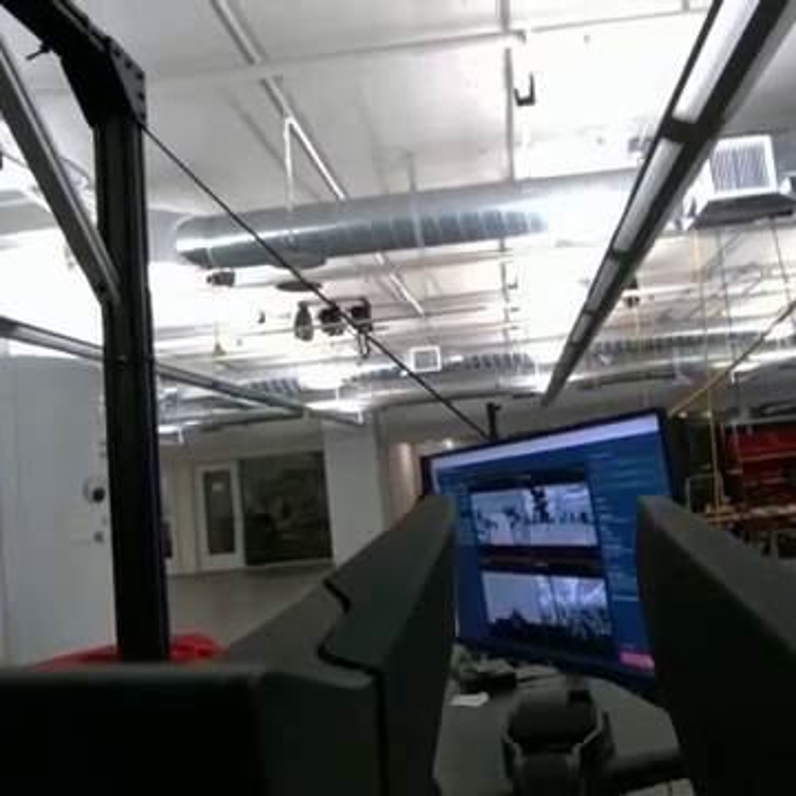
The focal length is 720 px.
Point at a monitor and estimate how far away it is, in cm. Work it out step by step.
Location: (549, 487)
Edges: (542, 434), (589, 672)
Span in the image = sqrt((589 - 542)**2 + (672 - 434)**2) = 243 px
Real span ~ 41.6 cm
Depth = focal length * real span / span in the image = 720 * 41.6 / 243 = 123.3 cm
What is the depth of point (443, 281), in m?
5.40
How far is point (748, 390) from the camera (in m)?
6.19
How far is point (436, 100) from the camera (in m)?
3.29
